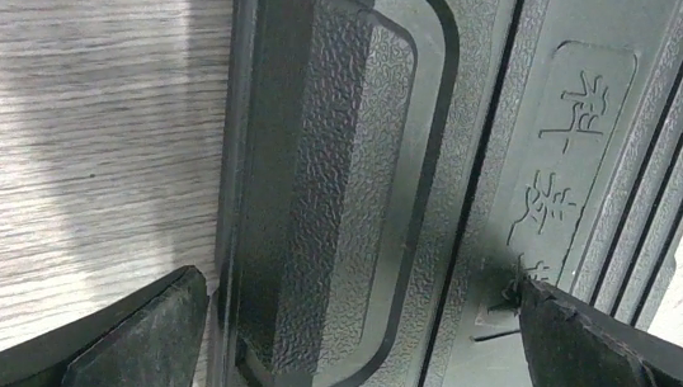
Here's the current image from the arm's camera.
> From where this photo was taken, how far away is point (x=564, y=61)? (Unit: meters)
approximately 0.119 meters
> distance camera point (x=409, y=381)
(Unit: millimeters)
approximately 136 millimeters
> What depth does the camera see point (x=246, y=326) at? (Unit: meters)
approximately 0.123 meters
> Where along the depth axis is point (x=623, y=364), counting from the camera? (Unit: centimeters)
approximately 8.4 centimeters
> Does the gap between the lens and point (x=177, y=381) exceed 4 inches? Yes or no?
yes
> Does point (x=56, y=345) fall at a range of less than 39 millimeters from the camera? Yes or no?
no
